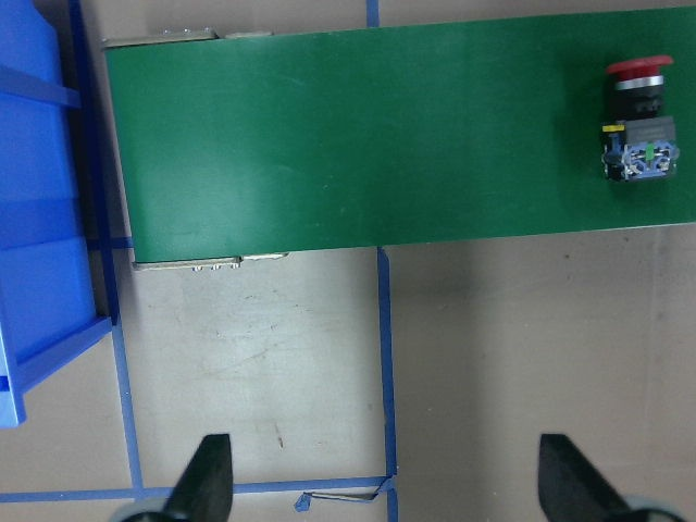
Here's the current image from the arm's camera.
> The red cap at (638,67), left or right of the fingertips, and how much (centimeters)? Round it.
right by 18 cm
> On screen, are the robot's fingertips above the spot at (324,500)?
yes
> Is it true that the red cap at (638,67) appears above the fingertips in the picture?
yes
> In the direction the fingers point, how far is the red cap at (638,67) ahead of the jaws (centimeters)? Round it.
about 20 cm
